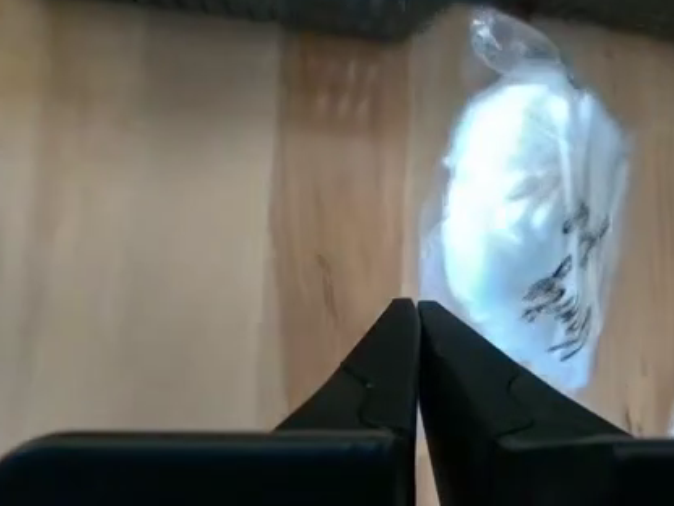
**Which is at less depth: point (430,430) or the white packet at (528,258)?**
point (430,430)

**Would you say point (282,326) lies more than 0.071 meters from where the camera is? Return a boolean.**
true

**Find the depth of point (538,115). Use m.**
0.149 meters

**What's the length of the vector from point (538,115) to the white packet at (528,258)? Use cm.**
4.2 centimeters

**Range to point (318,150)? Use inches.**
6.6 inches

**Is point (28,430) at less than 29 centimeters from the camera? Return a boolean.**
true

